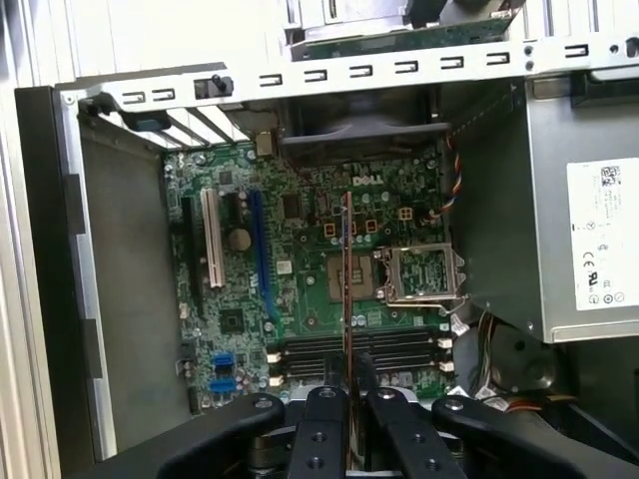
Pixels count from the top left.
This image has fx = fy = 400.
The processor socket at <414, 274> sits 13.9 inches from the camera.
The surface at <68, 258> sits 7.9 inches from the camera.
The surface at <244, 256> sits 14.0 inches from the camera.
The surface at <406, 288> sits 13.8 inches from the camera.
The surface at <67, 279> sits 8.0 inches from the camera.
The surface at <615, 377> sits 11.9 inches from the camera.
